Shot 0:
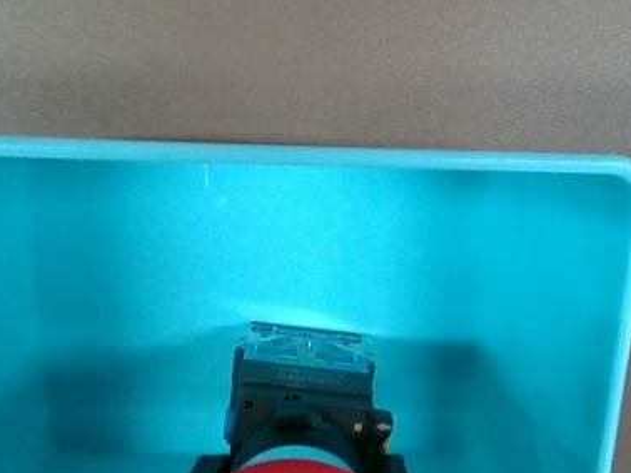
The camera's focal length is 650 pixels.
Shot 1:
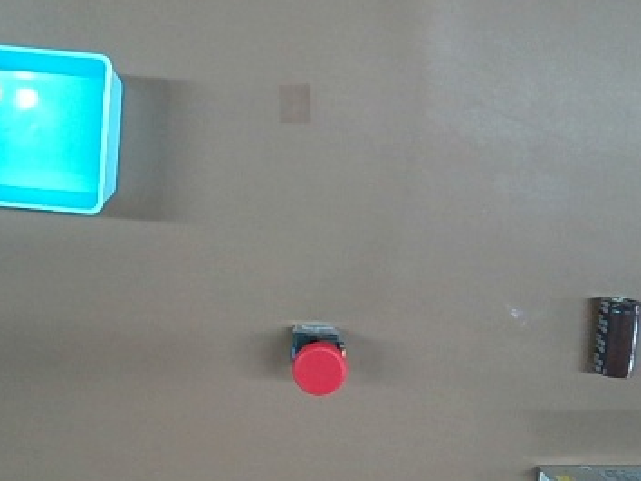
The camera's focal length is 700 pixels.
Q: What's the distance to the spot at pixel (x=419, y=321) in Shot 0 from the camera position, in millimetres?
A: approximately 190 mm
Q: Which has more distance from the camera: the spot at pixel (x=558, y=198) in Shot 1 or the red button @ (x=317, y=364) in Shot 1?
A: the spot at pixel (x=558, y=198) in Shot 1
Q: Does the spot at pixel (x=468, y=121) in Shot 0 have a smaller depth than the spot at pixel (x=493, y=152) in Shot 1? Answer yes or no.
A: yes
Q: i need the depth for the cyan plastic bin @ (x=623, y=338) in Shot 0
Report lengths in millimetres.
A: approximately 118 mm
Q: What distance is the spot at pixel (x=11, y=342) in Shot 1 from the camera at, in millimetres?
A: approximately 551 mm
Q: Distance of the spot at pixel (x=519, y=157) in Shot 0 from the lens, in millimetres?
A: approximately 111 mm
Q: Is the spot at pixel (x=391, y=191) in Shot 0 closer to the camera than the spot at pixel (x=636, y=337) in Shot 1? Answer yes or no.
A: yes
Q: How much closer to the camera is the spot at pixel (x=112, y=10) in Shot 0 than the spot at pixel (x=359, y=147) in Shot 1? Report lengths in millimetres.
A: 387 mm
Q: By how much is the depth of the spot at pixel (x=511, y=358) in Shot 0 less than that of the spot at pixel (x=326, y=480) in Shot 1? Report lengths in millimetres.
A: 418 mm
